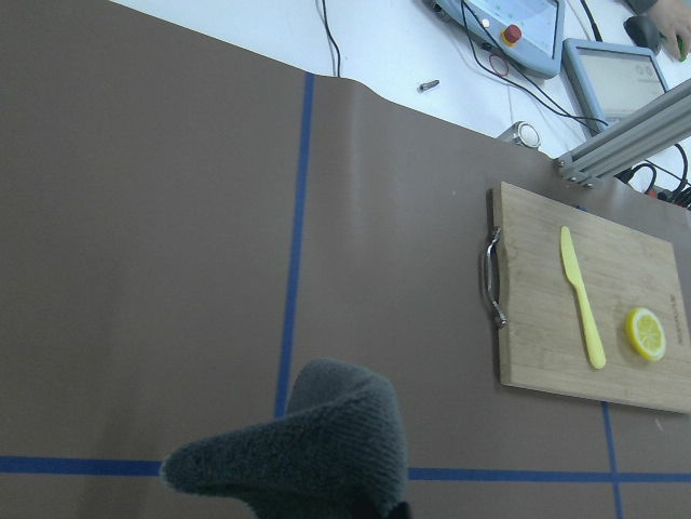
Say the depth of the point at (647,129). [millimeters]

579 mm

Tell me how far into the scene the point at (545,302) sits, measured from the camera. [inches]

22.6 in

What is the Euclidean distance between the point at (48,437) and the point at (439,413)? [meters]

0.328 m

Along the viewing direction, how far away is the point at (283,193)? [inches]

19.0 in

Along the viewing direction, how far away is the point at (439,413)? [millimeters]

484 mm

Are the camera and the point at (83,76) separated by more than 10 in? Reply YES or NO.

YES

